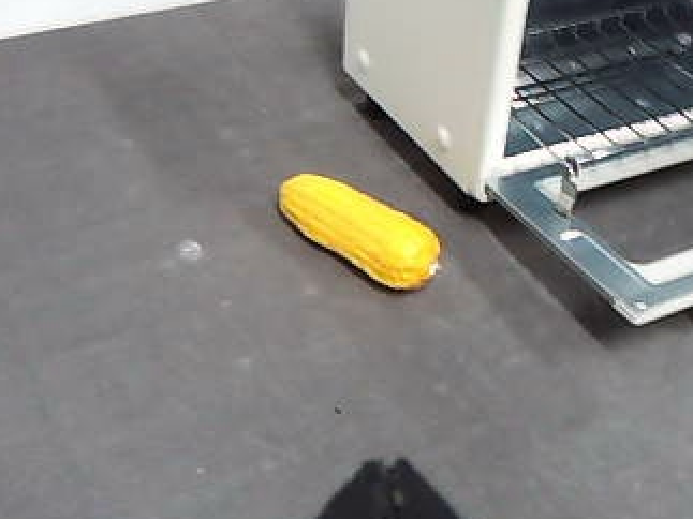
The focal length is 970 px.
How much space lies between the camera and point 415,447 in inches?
20.88

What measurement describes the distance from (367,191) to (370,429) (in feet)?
0.75

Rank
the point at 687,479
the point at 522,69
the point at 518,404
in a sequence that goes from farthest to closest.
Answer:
the point at 522,69 → the point at 518,404 → the point at 687,479

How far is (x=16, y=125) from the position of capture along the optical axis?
75.8cm

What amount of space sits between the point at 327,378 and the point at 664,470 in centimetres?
19.6

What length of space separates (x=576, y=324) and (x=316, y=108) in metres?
0.30

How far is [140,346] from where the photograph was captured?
1.910ft

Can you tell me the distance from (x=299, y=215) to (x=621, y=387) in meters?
0.24

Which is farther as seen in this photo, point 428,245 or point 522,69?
point 522,69

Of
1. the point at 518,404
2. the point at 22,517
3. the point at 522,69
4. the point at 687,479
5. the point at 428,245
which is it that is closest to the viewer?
the point at 22,517

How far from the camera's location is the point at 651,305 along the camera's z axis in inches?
21.98

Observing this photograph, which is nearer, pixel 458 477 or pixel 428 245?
pixel 458 477

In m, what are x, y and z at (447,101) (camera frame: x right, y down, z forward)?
(0.069, -0.108, 0.668)

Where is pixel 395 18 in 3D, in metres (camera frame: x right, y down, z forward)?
(0.035, -0.172, 0.699)

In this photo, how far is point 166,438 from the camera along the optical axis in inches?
20.82

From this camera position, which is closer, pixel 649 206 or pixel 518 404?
pixel 518 404

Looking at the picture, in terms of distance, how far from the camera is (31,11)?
2.856ft

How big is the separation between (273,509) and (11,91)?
0.46m

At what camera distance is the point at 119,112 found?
30.80 inches

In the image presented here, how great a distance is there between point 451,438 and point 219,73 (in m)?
0.43

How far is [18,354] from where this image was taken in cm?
57.3

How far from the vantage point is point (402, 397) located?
1.833 ft

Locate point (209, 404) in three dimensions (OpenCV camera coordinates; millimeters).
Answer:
(-77, 82, 550)
